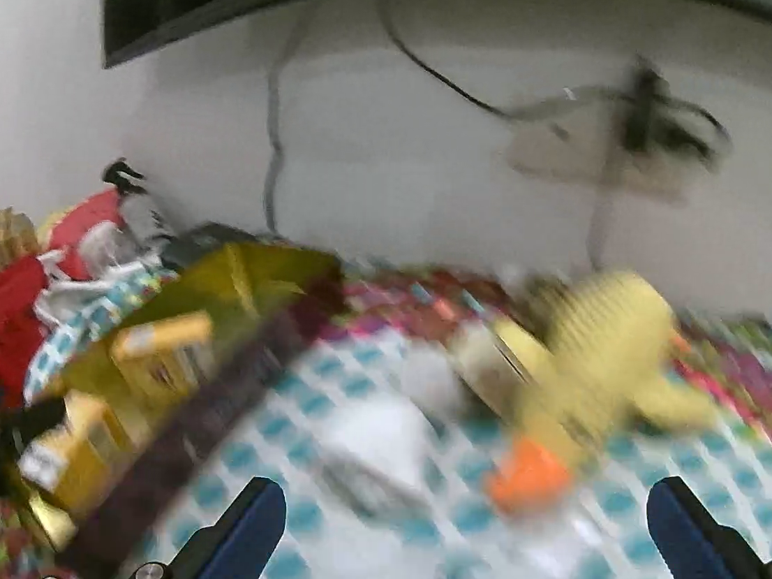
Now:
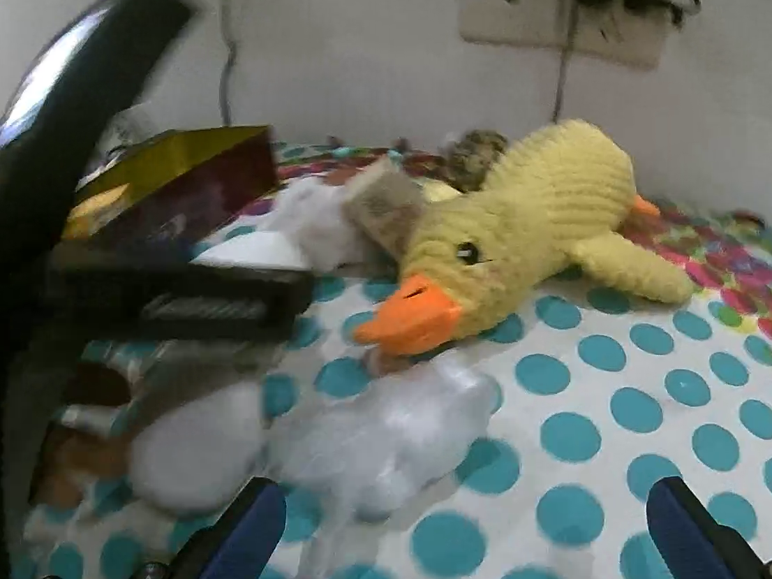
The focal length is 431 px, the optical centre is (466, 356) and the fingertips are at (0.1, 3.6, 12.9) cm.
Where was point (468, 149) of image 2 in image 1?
[532, 293]
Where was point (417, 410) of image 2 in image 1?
[560, 557]
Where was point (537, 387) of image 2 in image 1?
[618, 518]
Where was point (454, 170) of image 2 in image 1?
[519, 309]
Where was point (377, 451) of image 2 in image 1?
out of view
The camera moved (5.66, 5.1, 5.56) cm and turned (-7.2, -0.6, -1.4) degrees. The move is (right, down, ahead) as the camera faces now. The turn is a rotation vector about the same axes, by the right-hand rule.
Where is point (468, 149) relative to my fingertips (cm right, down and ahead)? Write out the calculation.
Match in image 1: (532, 293)
Lens distortion: too large to triangulate
Estimated depth: about 27.1 cm
Right of the camera: about 0.1 cm
Down from the camera: about -14.2 cm
From the fingertips = (right, down, depth) - fingertips = (0.1, -14.2, 27.1) - (0.1, 3.6, 12.9) = (0.0, -17.8, 14.2) cm
Would closing now pinch that exact spot? no
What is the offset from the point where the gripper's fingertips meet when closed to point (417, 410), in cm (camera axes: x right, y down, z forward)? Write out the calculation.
Match in image 1: (560, 557)
Lens distortion: too large to triangulate
Estimated depth: about 13.1 cm
Right of the camera = (x - centre x) * depth / focal length = (417 - 466) * 13.1 / 431 = -1.5 cm
Down from the camera = (y - centre y) * depth / focal length = (410 - 356) * 13.1 / 431 = 1.6 cm
From the fingertips = (right, down, depth) - fingertips = (-1.5, 1.6, 13.1) - (0.1, 3.6, 12.9) = (-1.6, -2.0, 0.2) cm
Would closing now pinch that exact spot? no
